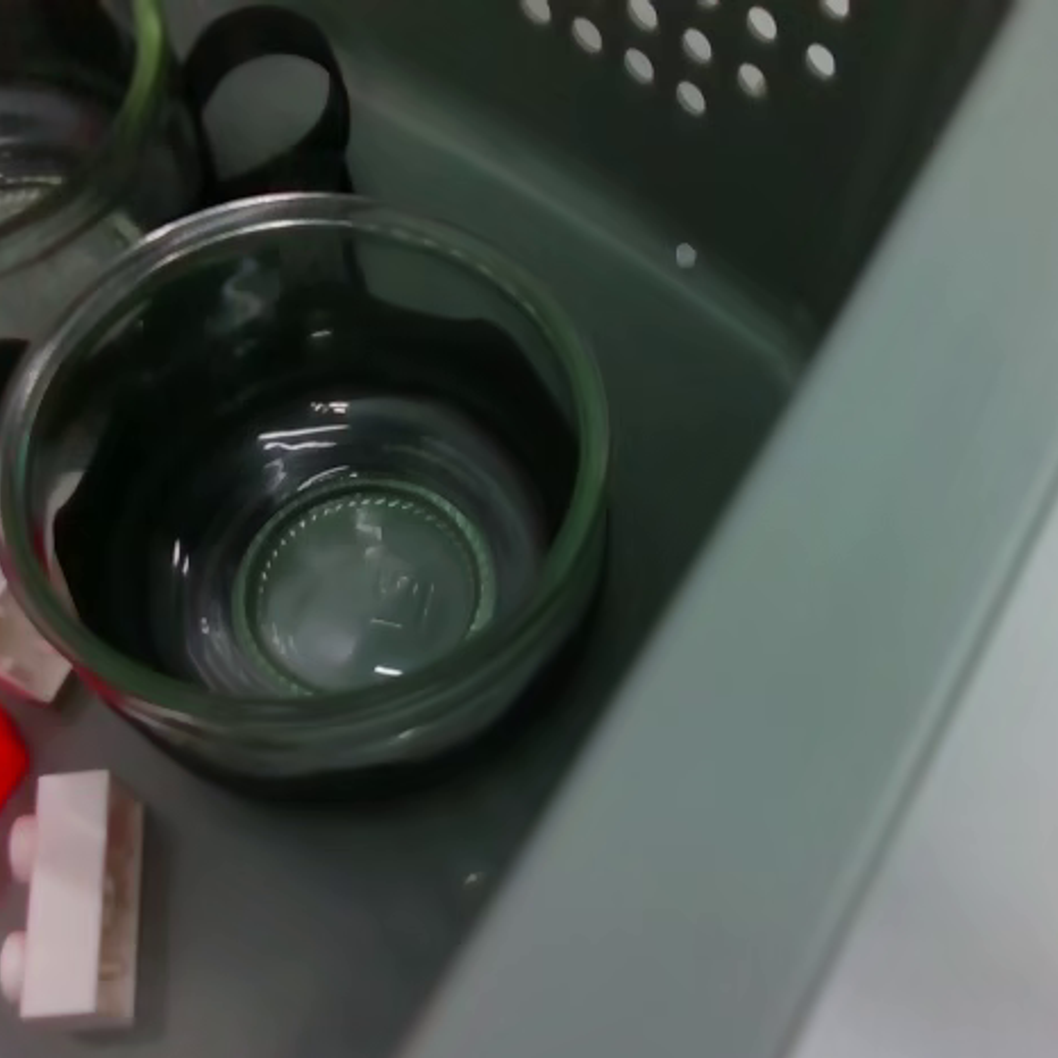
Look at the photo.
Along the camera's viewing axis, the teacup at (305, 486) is 21.3 centimetres out.
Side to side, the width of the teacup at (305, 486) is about 7.5 centimetres.
